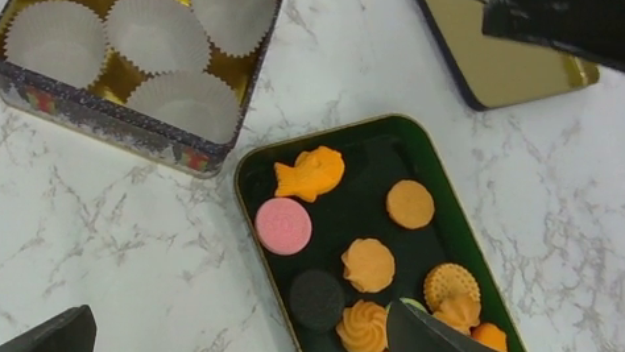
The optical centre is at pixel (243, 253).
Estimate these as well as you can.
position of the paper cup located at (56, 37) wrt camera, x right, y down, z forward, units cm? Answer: -13.4, -15.4, 36.6
